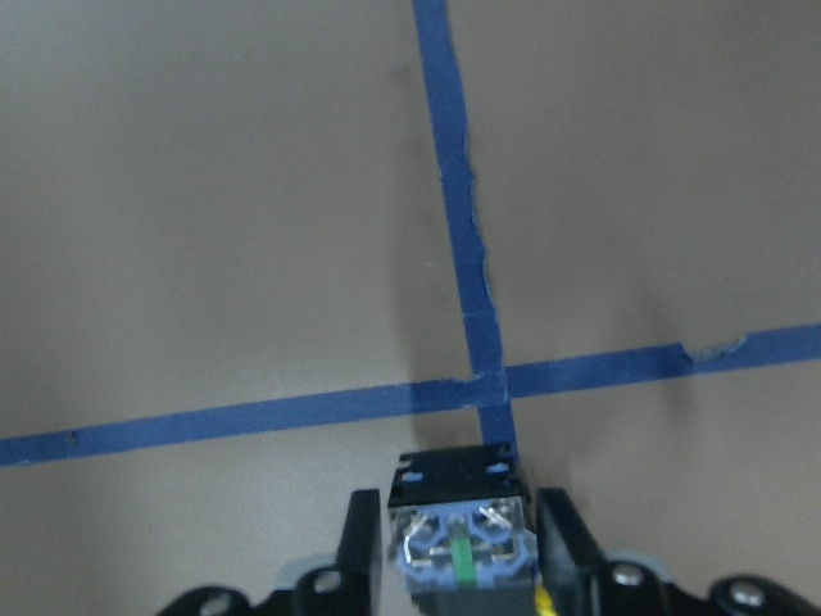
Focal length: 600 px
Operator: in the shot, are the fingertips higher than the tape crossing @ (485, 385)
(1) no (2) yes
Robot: 1
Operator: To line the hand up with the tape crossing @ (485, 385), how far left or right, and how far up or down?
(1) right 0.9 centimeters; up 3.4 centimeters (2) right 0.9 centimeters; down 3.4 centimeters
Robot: 1
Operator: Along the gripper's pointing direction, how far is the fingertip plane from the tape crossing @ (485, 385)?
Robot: 1.8 centimeters.
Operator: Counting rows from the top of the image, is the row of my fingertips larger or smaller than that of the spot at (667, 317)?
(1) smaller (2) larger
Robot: 2
